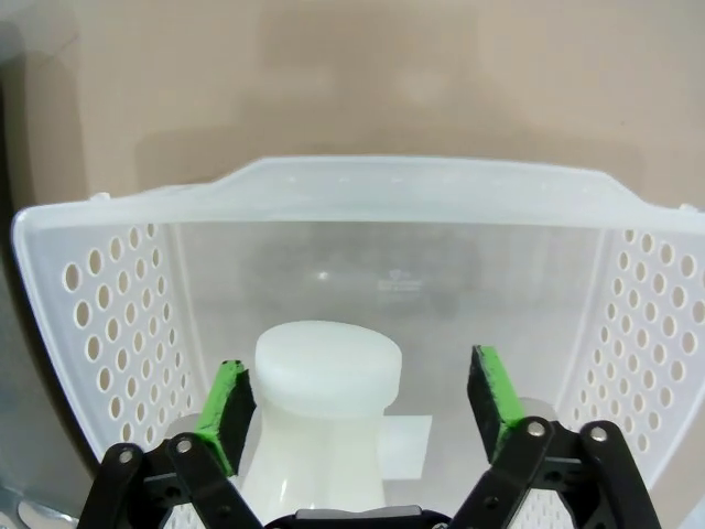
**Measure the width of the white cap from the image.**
approx. 52 mm

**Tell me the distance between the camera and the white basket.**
approx. 159 mm

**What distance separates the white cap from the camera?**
approx. 137 mm

